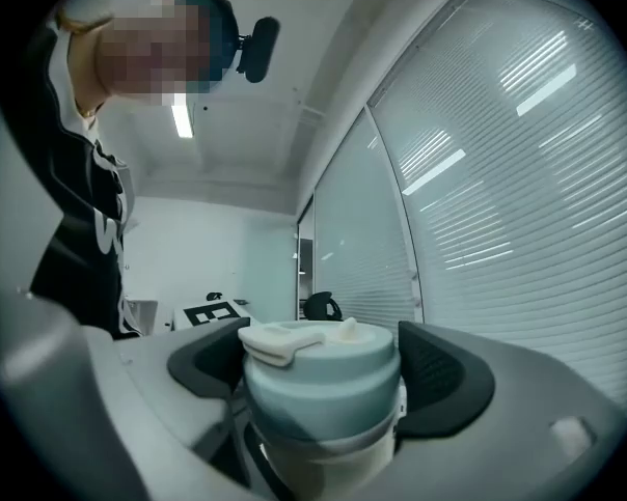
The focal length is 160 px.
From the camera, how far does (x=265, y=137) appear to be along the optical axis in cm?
207.1

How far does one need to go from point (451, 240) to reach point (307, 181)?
2022mm

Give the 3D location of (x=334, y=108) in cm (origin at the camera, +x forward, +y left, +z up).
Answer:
(138.4, -21.5, 159.2)

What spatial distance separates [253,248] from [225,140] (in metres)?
1.80

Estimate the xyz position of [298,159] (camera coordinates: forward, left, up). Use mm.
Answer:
(2521, 279, 1598)

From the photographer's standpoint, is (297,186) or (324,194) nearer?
(324,194)

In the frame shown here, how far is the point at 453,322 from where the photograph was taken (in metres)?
0.35

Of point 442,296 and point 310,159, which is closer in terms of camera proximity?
point 442,296

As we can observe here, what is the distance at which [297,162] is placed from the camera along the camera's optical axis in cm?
258.6

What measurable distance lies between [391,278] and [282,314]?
1.94 m

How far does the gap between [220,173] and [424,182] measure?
3033 mm

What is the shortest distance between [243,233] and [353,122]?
2.04 m

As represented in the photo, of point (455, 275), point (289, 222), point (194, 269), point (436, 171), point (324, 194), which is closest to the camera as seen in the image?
point (455, 275)

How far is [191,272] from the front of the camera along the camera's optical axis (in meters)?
1.93

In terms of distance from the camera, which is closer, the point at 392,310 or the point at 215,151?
the point at 392,310

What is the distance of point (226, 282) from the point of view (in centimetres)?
205.7

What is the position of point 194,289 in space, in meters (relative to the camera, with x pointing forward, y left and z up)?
(1.884, 1.647, -0.548)

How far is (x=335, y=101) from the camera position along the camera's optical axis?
136.3cm

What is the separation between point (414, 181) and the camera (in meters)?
0.53

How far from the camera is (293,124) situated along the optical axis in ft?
6.00

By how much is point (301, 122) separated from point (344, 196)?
1.66 metres

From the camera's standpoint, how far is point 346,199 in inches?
42.02

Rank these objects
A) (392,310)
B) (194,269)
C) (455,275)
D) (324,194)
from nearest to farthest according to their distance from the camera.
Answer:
(455,275) < (392,310) < (324,194) < (194,269)
